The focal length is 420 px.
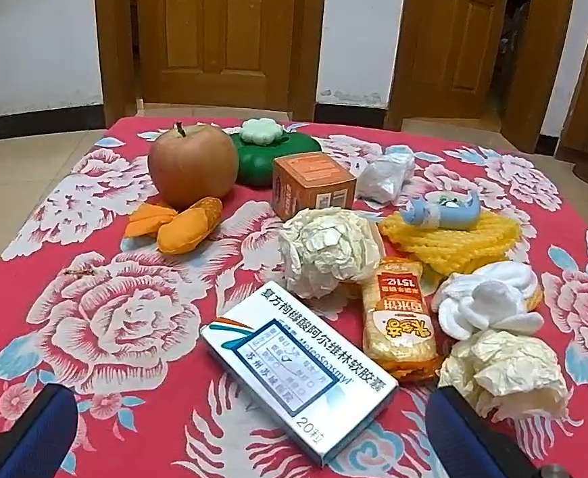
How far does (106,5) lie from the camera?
1.46m

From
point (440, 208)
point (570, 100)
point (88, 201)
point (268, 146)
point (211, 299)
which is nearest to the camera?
point (211, 299)

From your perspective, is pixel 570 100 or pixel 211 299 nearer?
pixel 211 299

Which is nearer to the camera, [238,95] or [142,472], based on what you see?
[142,472]

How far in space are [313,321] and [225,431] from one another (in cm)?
6.9

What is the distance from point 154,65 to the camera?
6.466 ft

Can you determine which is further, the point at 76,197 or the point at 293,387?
the point at 76,197

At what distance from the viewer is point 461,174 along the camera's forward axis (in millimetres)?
434

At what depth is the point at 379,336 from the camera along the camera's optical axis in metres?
0.21

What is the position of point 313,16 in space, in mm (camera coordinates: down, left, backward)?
(-972, -105, -1635)

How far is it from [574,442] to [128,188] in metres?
0.38

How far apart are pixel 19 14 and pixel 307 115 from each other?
146.6 cm

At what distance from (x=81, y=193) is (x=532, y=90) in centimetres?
242.9

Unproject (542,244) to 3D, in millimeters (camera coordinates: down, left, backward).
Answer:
(1, -234, -341)

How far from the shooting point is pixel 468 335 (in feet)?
0.63

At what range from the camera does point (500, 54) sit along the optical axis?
246.1 cm

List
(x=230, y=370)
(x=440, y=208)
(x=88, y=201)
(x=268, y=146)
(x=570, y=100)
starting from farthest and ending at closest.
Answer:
(x=570, y=100) > (x=268, y=146) > (x=88, y=201) > (x=440, y=208) > (x=230, y=370)

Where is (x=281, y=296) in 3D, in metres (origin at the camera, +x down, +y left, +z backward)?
(0.030, 0.006, -0.217)

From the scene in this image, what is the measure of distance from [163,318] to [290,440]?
0.10 metres

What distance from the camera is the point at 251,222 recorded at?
12.39 inches

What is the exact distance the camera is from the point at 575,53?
1.77 metres

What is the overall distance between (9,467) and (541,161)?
254.9cm

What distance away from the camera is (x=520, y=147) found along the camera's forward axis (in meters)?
2.16
